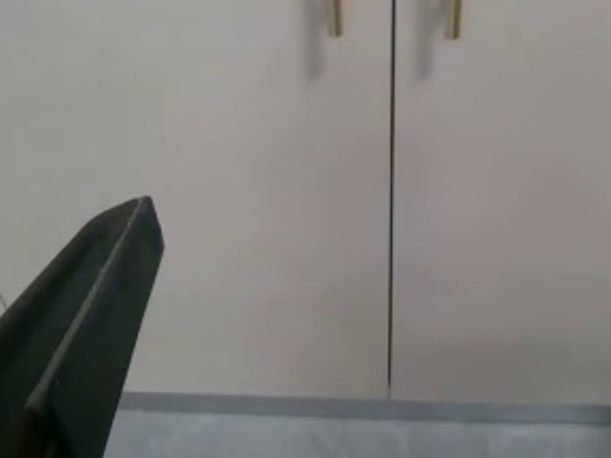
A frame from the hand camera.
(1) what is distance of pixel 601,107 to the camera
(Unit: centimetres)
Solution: It's roughly 51.5 centimetres from the lens.
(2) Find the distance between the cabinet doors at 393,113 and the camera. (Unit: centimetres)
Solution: The camera is 54.0 centimetres from the cabinet doors at 393,113.
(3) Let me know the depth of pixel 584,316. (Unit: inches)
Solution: Pixel 584,316 sits about 26.0 inches away.
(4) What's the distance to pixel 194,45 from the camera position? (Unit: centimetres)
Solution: It's 51.8 centimetres away.
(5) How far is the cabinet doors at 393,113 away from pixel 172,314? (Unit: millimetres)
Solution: 317 millimetres or so.
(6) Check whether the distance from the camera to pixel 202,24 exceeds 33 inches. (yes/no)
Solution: No
